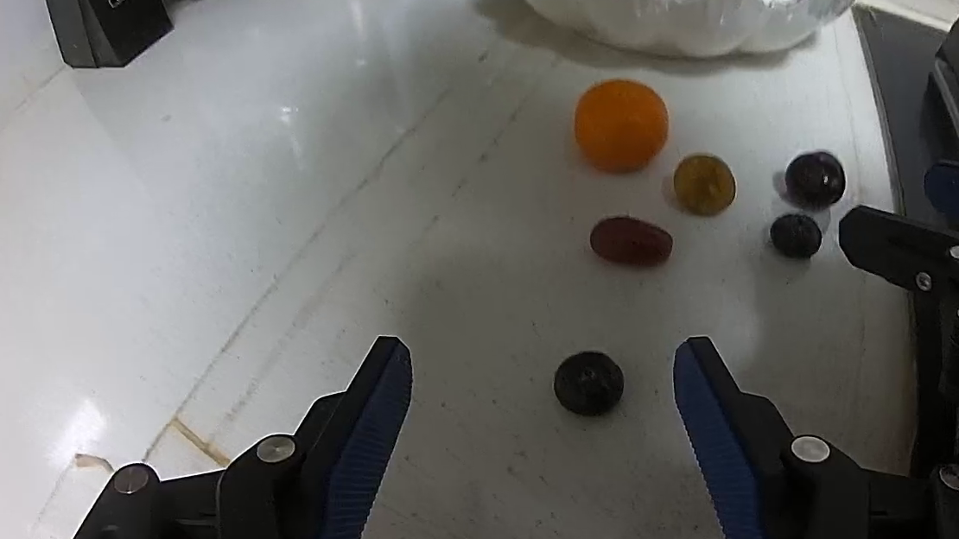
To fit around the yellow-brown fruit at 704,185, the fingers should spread 1.1 inches.
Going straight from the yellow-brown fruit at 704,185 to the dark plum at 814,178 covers 2.2 inches.
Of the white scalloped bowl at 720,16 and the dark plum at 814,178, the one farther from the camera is the white scalloped bowl.
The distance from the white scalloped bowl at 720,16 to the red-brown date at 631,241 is 5.6 inches.
